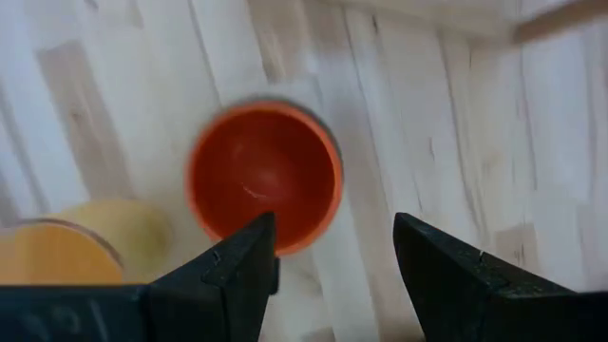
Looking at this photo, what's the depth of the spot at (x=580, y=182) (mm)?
About 301 mm from the camera.
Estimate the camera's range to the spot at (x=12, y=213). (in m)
Roughly 0.250 m from the viewpoint.
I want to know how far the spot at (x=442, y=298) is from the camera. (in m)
Around 0.075 m.
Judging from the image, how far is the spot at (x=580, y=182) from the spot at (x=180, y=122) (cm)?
38.5 cm or so.
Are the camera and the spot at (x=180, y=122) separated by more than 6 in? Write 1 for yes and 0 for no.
1
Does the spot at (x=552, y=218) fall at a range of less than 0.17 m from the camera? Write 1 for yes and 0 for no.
0
